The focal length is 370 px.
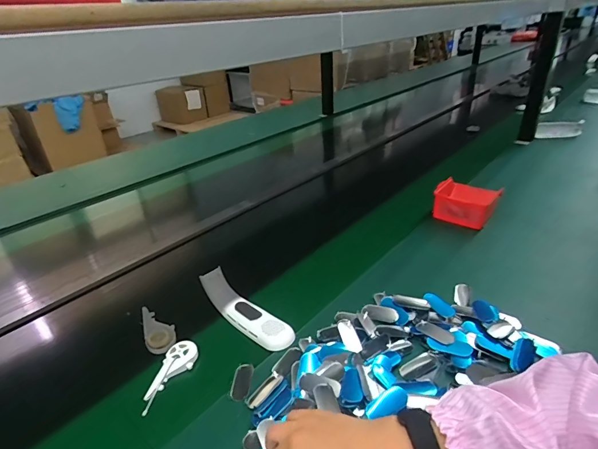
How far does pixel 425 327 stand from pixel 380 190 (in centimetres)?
121.3

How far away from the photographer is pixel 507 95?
6.131ft

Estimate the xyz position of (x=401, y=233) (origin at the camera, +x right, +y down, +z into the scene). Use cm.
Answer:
(38.4, 3.3, 137.9)

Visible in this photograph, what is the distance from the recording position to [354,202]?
70.14 inches

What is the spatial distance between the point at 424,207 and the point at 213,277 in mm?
950

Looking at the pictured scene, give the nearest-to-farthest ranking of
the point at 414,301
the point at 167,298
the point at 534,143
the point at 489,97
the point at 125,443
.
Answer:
the point at 125,443
the point at 414,301
the point at 534,143
the point at 167,298
the point at 489,97

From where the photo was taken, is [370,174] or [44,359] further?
[370,174]

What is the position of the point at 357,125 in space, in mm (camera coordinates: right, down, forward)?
(453, -770, 2861)

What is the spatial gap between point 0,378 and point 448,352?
3.561 feet

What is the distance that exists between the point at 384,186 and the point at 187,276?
99.5 cm

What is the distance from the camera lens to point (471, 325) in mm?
546

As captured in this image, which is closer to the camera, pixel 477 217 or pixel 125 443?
pixel 125 443

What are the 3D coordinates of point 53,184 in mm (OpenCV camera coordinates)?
(-1458, -240, 2181)

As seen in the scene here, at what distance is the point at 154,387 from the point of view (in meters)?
0.509

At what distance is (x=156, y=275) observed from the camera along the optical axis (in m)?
1.585

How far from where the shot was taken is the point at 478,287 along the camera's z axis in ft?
2.624

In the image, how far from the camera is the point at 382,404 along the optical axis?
1.362 feet

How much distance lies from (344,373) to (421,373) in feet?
0.359

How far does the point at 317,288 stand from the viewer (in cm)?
149.4

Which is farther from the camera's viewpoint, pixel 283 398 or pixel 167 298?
pixel 167 298

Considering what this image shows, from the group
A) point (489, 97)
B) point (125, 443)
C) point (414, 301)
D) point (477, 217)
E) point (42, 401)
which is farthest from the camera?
point (489, 97)

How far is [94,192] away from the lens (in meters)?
2.376

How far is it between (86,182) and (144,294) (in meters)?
1.228
